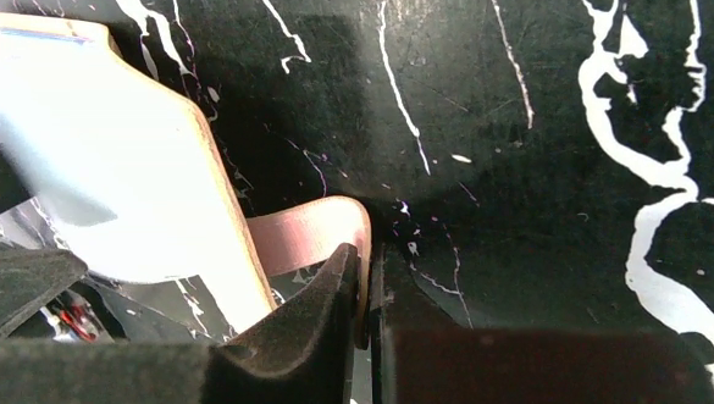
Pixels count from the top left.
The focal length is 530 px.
In terms of distance to the camera, which is greater: the spot at pixel [488, 138] or the spot at pixel [398, 225]?
Probably the spot at pixel [398, 225].
Out of the spot at pixel [670, 49] and the spot at pixel [469, 106], which is closer in?
It's the spot at pixel [670, 49].
Which has the larger distance to the camera, the spot at pixel [332, 70] or the spot at pixel [3, 252]?
Looks like the spot at pixel [3, 252].
please estimate depth for the spot at pixel [677, 150]
Answer in mm.
Roughly 86 millimetres.
